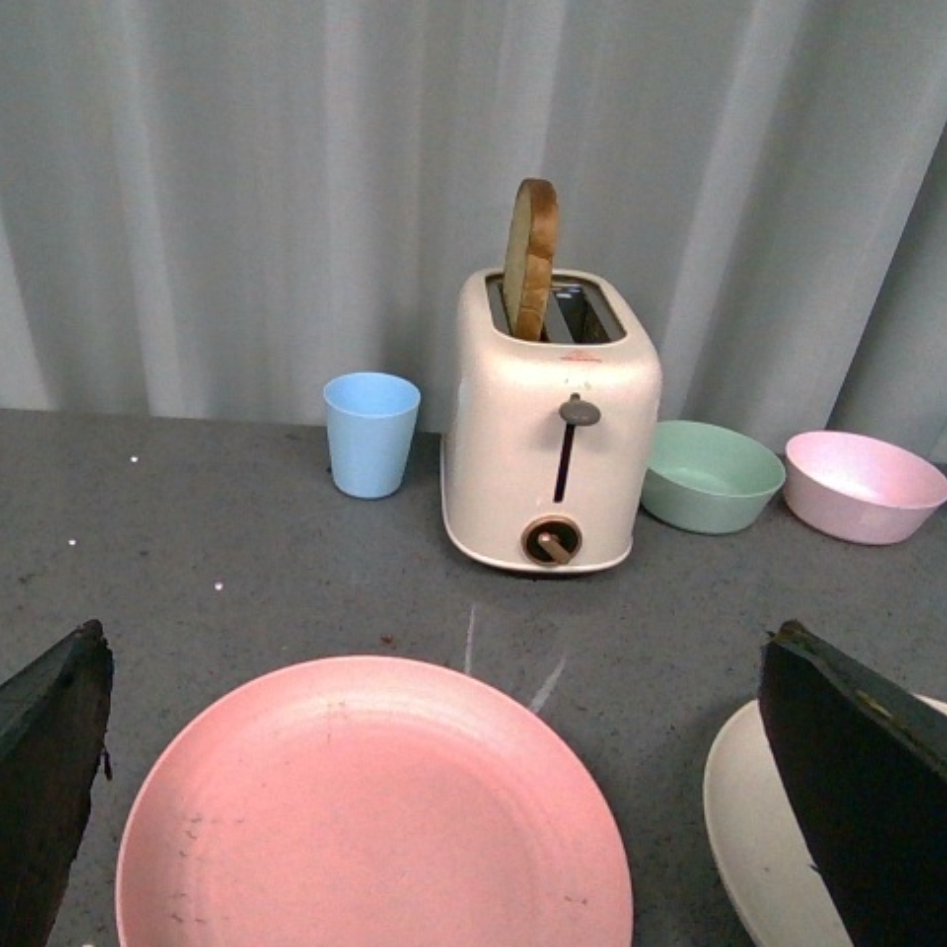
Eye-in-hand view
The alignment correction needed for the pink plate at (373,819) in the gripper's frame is 3 mm left and 275 mm down.
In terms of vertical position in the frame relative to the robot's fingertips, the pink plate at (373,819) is further down.
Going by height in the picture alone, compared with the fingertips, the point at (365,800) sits lower.
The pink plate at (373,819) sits 329 mm from the gripper's fingertips.
